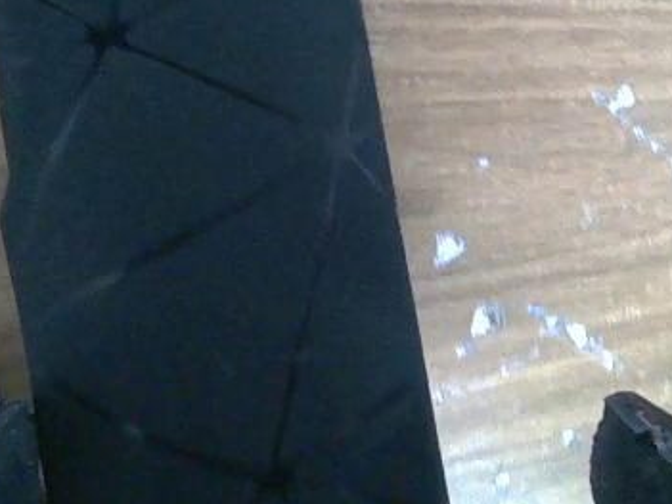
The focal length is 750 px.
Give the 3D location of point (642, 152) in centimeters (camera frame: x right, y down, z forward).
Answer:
(5.9, -1.9, 14.5)

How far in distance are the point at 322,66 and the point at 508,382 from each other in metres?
0.074

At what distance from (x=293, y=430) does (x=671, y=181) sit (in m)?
0.095

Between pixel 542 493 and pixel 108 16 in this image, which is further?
pixel 542 493

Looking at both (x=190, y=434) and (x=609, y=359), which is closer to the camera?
(x=190, y=434)

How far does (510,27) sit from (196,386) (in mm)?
86

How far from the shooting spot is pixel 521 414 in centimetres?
14.3

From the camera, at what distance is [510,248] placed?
0.455 feet

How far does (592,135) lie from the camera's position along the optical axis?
141 millimetres

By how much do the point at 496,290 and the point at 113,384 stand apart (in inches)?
2.90

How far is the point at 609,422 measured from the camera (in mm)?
95

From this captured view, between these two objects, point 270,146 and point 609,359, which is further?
point 609,359

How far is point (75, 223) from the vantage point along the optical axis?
91mm

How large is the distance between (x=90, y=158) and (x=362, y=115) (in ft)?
0.113

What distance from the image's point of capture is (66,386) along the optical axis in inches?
3.60

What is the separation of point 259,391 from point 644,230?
0.089m

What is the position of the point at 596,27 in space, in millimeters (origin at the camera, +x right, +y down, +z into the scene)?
(49, -42, 140)

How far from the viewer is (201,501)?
94mm

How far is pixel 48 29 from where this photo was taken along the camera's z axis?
0.089 metres

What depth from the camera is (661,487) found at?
0.082 m

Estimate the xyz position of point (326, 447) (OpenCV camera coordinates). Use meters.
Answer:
(-0.001, 0.024, 0.096)
